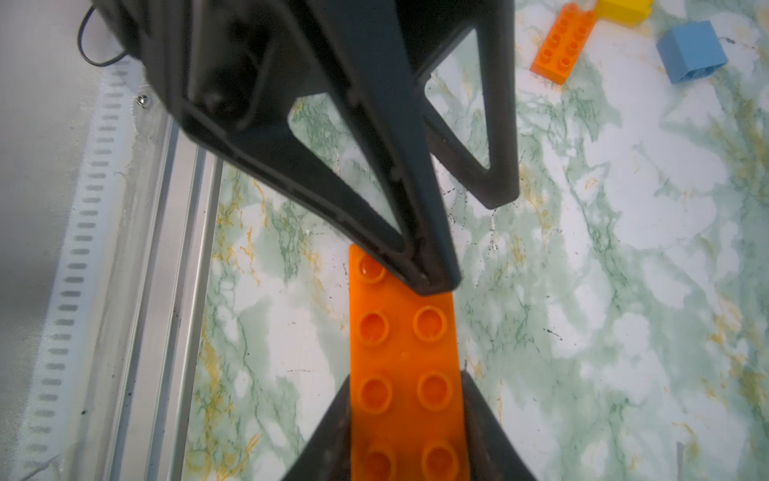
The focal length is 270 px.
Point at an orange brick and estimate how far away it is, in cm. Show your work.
Pixel: (399, 358)
Edges: (350, 364), (458, 362)
Size in pixels = √((458 - 350)² + (364 - 362)²) = 108 px
Real size ≈ 3.0 cm
Distance = focal length · real size / size in pixels = 270 · 3.0 / 108 = 7.5 cm
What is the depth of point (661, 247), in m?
0.210
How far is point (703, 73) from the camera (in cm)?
22.7
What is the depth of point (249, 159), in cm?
6.9
